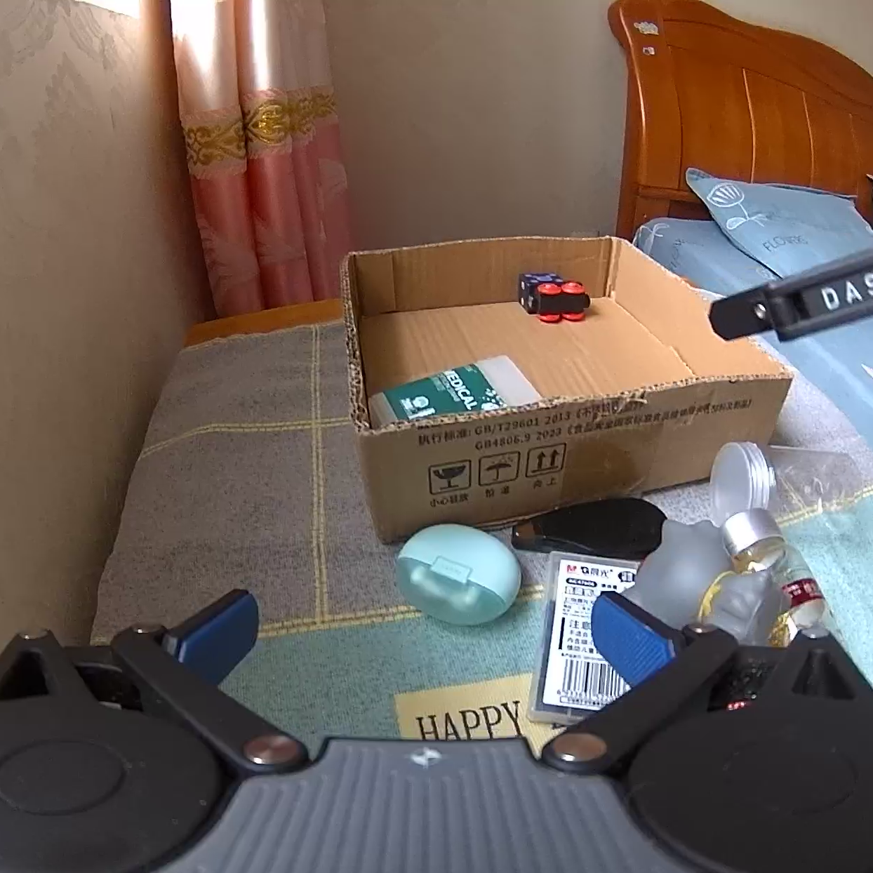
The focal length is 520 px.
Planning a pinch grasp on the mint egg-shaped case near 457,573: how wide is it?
Close to 5.9 cm.
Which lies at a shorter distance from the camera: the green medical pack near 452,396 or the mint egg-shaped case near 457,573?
The mint egg-shaped case is closer.
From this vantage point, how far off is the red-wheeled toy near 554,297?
Somewhere near 41.1 cm.
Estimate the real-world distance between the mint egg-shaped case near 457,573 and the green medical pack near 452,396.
About 9.3 cm apart.
